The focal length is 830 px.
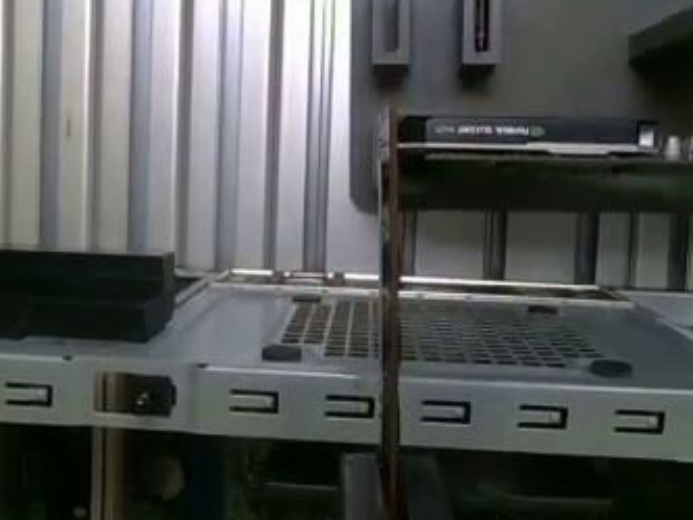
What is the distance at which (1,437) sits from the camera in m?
0.341

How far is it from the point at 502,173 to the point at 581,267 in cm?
5.5

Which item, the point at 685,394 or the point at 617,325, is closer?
the point at 685,394

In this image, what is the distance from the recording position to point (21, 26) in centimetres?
35.1

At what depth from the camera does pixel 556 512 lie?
21.1 cm

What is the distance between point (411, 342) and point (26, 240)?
20.8 cm

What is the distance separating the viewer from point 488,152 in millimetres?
276

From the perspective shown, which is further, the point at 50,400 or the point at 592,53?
the point at 592,53

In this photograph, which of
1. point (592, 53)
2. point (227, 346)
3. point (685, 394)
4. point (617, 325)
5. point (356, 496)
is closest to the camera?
point (356, 496)

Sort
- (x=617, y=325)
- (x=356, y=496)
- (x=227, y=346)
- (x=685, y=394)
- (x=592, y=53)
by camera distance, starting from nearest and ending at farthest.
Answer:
(x=356, y=496) → (x=685, y=394) → (x=227, y=346) → (x=617, y=325) → (x=592, y=53)

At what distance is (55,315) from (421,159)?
13.7 cm

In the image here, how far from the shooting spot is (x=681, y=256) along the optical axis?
356 mm

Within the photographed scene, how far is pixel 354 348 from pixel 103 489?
181mm

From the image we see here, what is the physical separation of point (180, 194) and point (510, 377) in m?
0.204

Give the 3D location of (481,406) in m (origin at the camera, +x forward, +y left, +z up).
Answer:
(0.190, -0.031, -0.033)

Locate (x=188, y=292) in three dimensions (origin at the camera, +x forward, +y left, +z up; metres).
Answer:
(0.290, 0.056, -0.011)

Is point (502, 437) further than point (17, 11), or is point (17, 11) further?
point (17, 11)

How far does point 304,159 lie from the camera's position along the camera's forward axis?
1.160ft

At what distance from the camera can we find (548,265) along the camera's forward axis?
35.7 cm

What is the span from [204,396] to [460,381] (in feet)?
0.194

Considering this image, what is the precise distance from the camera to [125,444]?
0.354 m

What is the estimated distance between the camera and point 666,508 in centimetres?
27.7

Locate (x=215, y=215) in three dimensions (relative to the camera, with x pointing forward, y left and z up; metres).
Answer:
(0.357, 0.057, 0.020)
